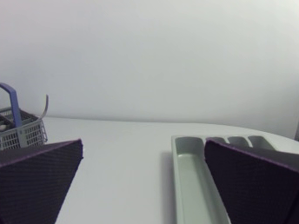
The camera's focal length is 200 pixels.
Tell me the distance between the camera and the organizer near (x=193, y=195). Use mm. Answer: Approx. 383 mm
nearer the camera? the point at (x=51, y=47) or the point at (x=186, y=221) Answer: The point at (x=186, y=221)
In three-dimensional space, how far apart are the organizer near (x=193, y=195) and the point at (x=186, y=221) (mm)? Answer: Approx. 77 mm
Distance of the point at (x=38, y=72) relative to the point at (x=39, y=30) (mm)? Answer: Approx. 195 mm
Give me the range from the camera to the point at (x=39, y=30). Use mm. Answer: Approx. 729 mm
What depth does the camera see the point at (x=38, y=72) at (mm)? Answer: Approx. 787 mm
